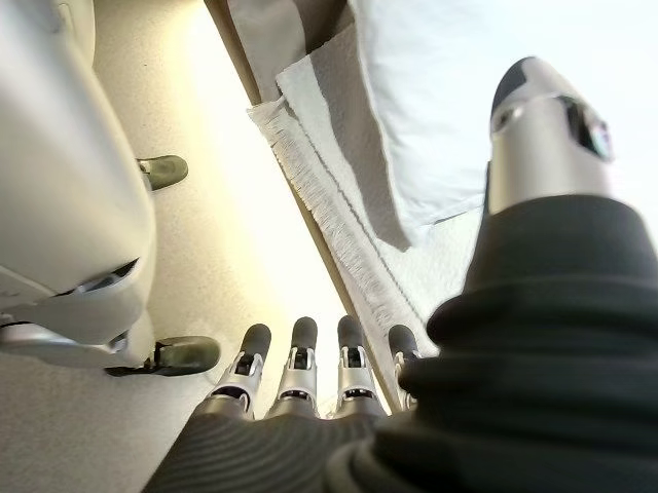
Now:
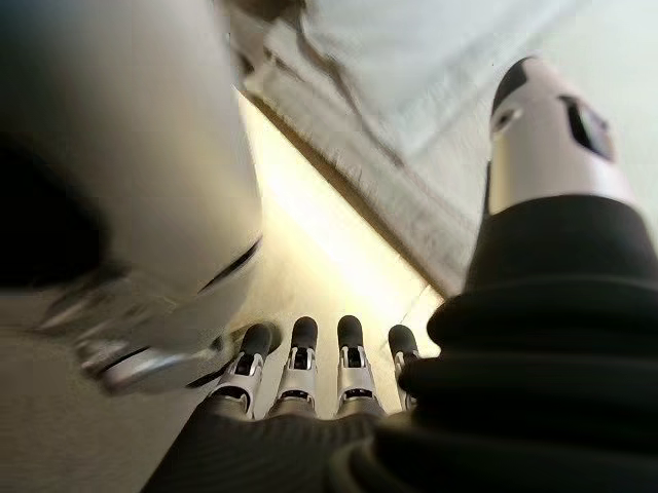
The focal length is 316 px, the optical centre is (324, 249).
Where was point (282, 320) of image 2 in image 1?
[220, 342]
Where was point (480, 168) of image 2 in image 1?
[424, 260]
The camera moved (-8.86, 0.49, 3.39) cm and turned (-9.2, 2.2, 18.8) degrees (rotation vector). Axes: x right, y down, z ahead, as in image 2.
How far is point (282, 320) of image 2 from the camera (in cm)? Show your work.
In image 1: (220, 342)
Lens distortion: small
Corrected for the turn = (220, 342) rotated by (9.2, -2.2, -18.8) degrees = (238, 320)
Parallax in x = 238 - 282 = -44 px
Pixels from centre = 238 - 324 = -86 px
Depth = (focal length * move right - pixels from centre * move ahead) / parallax = (316 * (-8.86) - (-86) * 3.39) / (-44) = (-2799.76 - (-291.54)) / (-44) = -2508.22 / (-44) = 57.0 cm
